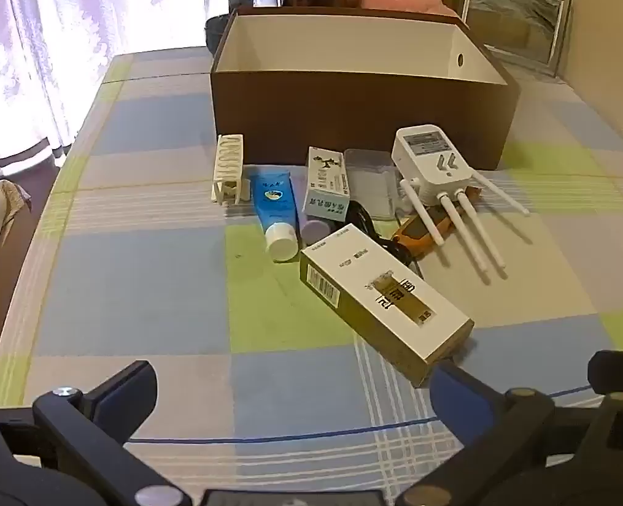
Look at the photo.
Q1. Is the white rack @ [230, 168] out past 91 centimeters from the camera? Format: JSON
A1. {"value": false}

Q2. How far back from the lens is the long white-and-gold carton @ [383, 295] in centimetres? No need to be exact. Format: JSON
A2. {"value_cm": 35}

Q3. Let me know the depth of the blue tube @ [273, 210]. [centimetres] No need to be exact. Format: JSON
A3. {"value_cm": 44}

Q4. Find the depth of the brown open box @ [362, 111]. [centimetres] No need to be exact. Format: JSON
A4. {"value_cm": 47}

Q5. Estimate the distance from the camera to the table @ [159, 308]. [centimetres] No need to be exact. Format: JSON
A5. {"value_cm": 38}

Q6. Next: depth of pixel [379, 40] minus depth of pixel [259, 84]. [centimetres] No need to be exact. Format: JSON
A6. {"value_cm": 20}

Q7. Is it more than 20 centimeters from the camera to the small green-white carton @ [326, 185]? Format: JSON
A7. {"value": true}

